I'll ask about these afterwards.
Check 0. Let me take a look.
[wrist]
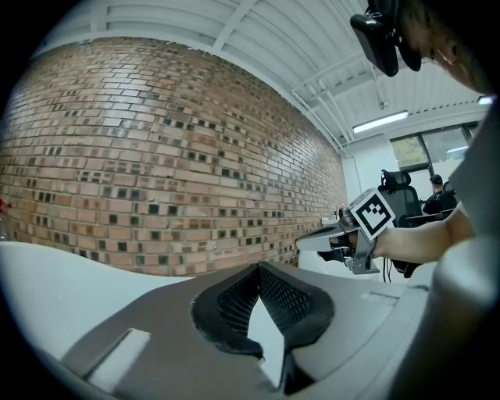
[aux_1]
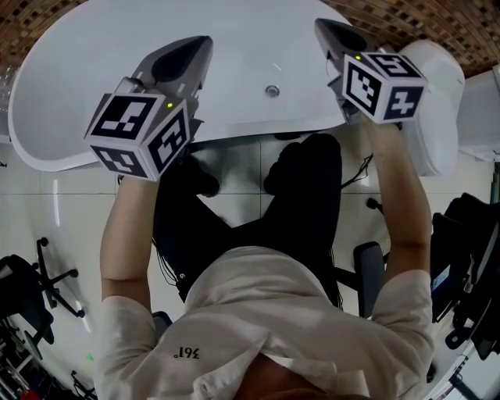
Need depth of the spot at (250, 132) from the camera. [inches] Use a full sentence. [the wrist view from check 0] The scene depth at the spot at (250, 132) is 32.7 inches.
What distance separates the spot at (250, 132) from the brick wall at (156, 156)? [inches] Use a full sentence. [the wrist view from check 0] A straight line from the spot at (250, 132) to the brick wall at (156, 156) would be 26.1 inches long.
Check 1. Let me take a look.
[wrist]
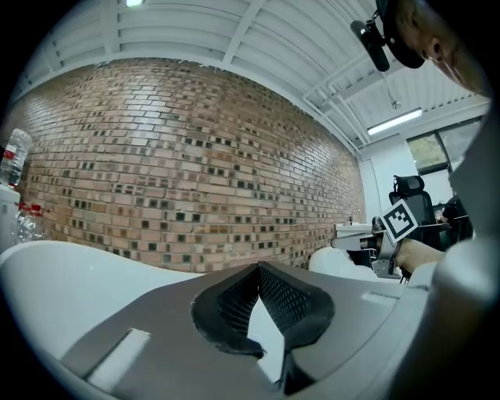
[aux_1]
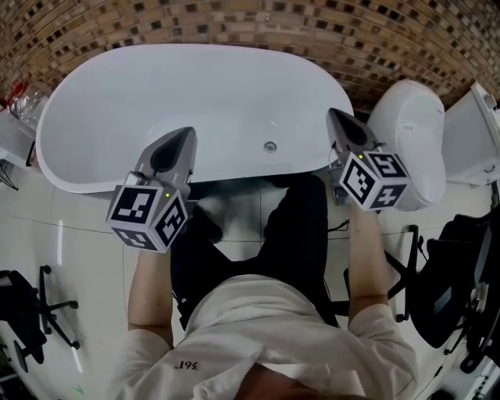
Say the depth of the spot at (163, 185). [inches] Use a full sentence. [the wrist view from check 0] The distance from the camera to the spot at (163, 185) is 18.9 inches.
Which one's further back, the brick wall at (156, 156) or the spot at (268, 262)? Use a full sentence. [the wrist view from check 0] From the camera's viewpoint, the farther of the brick wall at (156, 156) and the spot at (268, 262) is the brick wall at (156, 156).
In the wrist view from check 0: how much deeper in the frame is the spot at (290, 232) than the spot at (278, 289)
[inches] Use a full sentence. Relative to the camera, the spot at (290, 232) is deeper than the spot at (278, 289) by 35.0 inches.
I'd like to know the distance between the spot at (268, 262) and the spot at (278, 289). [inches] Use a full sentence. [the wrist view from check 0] The spot at (268, 262) and the spot at (278, 289) sit about 1.2 inches from each other.
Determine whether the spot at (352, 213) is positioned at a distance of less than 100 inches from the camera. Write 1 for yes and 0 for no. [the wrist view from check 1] 1
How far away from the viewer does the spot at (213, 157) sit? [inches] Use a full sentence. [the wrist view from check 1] The camera is separated from the spot at (213, 157) by 28.4 inches.
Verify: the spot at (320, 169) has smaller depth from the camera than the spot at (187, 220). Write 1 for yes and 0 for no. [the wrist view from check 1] 0
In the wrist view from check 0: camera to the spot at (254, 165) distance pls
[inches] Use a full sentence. Looking through the camera, the spot at (254, 165) is about 31.9 inches away.
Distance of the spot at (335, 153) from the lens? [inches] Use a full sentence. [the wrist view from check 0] From the lens, the spot at (335, 153) is about 87.5 inches away.
